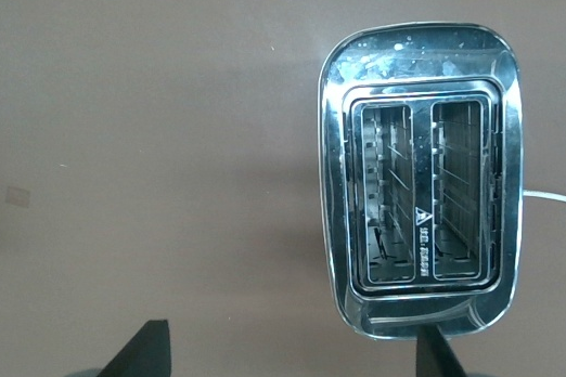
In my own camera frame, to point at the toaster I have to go up.
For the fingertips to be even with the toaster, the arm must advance 0.164 metres.
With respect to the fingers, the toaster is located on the right.
